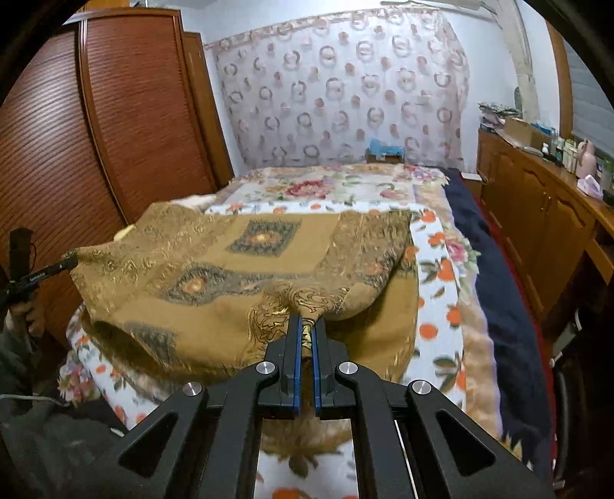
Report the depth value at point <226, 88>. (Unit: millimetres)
approx. 1850 millimetres
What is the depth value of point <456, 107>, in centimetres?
approx. 143.1 centimetres
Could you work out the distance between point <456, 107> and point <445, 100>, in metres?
approx. 0.109 metres
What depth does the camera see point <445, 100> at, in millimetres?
approx. 1434 millimetres
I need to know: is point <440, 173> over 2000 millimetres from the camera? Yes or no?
no
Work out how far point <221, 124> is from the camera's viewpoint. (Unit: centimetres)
approx. 206.3 centimetres
